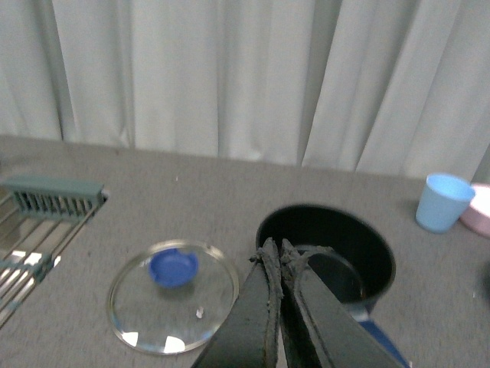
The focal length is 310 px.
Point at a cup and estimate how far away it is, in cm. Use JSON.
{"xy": [448, 195], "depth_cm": 54.9}
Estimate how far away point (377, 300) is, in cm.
31.9
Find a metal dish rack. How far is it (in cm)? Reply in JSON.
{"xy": [44, 211], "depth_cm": 62.9}
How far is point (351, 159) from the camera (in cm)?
69.8
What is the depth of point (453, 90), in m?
0.589
